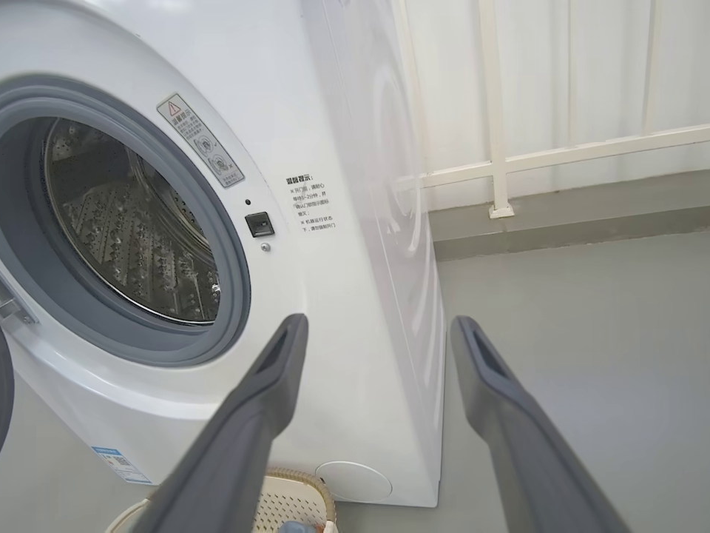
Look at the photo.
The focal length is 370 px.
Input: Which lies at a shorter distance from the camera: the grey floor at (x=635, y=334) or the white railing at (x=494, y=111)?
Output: the grey floor
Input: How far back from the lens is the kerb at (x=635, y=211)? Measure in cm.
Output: Approximately 91.2 cm.
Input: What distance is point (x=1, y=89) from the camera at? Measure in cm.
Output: 30.8 cm.
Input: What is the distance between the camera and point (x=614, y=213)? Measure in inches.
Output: It's about 36.5 in away.
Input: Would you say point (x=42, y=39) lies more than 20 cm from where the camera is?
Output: Yes.
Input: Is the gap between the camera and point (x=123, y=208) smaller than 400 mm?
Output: No.
